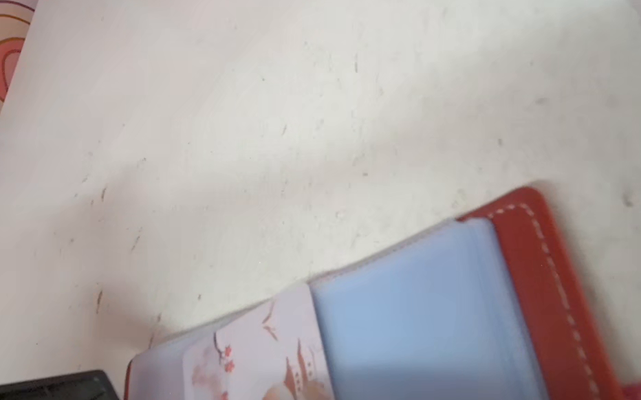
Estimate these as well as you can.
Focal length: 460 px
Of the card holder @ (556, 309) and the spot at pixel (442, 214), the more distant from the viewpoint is the spot at pixel (442, 214).
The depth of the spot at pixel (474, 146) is 12.3 centimetres.
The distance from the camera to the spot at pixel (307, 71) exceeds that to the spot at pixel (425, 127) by 4.3 centimetres.
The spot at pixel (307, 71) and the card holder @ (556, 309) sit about 11.9 centimetres from each other.
